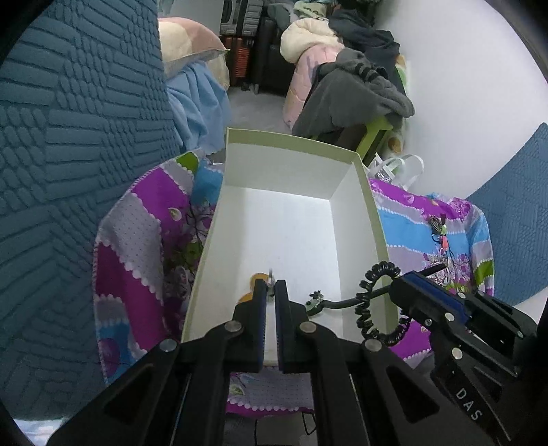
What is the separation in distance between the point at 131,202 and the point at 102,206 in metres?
0.028

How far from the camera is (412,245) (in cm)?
34.4

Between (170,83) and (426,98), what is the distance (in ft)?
3.210

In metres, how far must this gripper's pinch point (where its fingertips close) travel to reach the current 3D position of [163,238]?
0.119

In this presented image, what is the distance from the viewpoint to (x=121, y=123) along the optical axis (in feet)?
0.450

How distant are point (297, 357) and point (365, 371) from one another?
0.025 meters

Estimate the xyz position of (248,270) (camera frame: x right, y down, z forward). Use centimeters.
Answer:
(-2.7, 5.1, 26.6)

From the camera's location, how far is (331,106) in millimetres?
676

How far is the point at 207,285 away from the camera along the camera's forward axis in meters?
0.239

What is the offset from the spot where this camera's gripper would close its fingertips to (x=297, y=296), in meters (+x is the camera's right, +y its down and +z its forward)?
(0.036, 0.049, 0.128)

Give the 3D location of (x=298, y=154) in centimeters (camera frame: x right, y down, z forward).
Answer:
(3.9, -10.1, 27.0)

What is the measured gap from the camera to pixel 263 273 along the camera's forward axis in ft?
0.879

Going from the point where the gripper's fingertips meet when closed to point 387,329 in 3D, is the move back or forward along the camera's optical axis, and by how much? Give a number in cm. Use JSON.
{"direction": "forward", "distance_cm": 3.1}

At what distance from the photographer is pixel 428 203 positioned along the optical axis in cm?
43.7

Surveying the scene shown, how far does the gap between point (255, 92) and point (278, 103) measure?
0.209 meters

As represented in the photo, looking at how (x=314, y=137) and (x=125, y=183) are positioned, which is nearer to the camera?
(x=125, y=183)

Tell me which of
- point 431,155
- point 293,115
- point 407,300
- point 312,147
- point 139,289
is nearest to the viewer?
point 407,300

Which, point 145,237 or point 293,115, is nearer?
point 145,237

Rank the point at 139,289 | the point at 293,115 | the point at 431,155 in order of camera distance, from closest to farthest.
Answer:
the point at 139,289 < the point at 431,155 < the point at 293,115

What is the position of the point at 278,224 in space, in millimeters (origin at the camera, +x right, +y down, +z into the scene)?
(13, -8, 309)

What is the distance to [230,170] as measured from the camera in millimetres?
294

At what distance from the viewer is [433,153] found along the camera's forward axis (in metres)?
0.621

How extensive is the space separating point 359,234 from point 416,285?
5.54 inches

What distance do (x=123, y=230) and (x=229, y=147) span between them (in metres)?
0.168

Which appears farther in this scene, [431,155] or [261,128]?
[261,128]

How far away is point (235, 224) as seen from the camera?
0.965 feet

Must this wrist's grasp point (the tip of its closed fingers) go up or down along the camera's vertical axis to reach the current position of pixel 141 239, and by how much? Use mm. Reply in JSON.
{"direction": "up", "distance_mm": 27}
